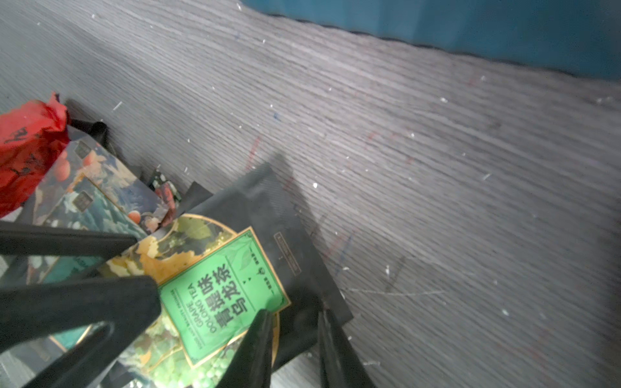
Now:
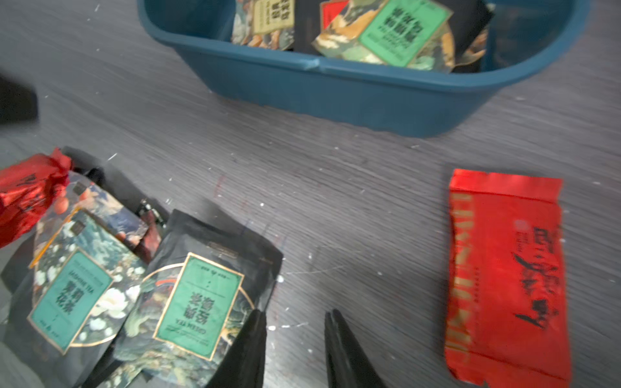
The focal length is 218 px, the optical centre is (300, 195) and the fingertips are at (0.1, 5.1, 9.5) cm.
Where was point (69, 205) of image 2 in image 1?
[71, 170]
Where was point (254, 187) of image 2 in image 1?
[304, 158]
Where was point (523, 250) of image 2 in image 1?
out of view
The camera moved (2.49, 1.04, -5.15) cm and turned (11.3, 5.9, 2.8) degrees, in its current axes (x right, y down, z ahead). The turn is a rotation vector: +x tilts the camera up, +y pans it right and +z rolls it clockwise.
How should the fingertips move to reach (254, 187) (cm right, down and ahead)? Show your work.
In image 1: (304, 158)
Lens distortion: small
With the camera's turn undone = (304, 158) rotated by (-11.3, -5.9, -2.8) degrees = (281, 202)
Disparity in x = 281 - 254 = 27 px
Pixels from centre = 281 - 300 = -19 px
Depth = (focal length * move right - pixels from centre * move ahead) / disparity = (218 * 2.49 - (-19) * (-5.15)) / 27 = (542.82 - 97.85) / 27 = 444.97 / 27 = 16.5 cm
Right of the camera = (x - centre x) * depth / focal length = (254 - 300) * 16.5 / 218 = -3.5 cm
Down from the camera = (y - centre y) * depth / focal length = (187 - 195) * 16.5 / 218 = -0.6 cm
From the fingertips = (right, down, depth) - fingertips = (-3.5, -0.6, 16.5) - (0.1, 5.1, 9.5) = (-3.6, -5.7, 7.0) cm
Between the fingers? no
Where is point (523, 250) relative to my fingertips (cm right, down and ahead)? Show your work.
In image 1: out of view, so can't triangulate
Depth by eye ~ 11.5 cm
Right of the camera ~ 11.9 cm
Down from the camera ~ 2.7 cm
From the fingertips = (right, down, depth) - fingertips = (11.9, 2.7, 11.5) - (0.1, 5.1, 9.5) = (11.8, -2.4, 2.0) cm
Between the fingers? no
